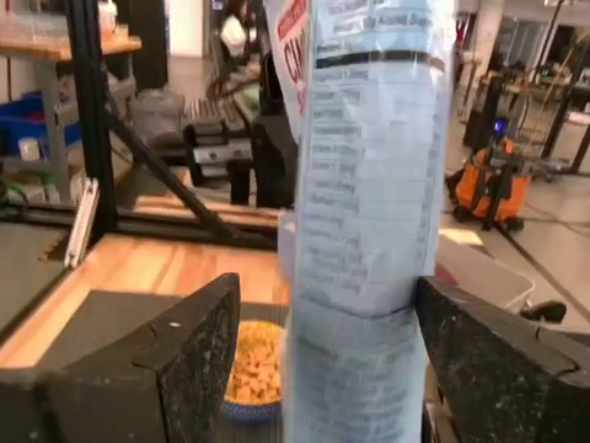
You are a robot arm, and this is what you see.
[request] Work out how far the surface at (396, 170) is from the camera's viewpoint.
[reply] 106 mm
[request] ok so the surface at (355, 46) and the surface at (252, 262), which one is further away from the camera in this shot
[reply] The surface at (252, 262)
[request] Work out which of the surface at (95, 153) and the surface at (130, 23) is closer to the camera.
[reply] The surface at (95, 153)
[request] what depth is the surface at (81, 346) at
[reply] 497 mm
[request] Find the distance between the surface at (579, 215) and the camera.
[reply] 3493 mm
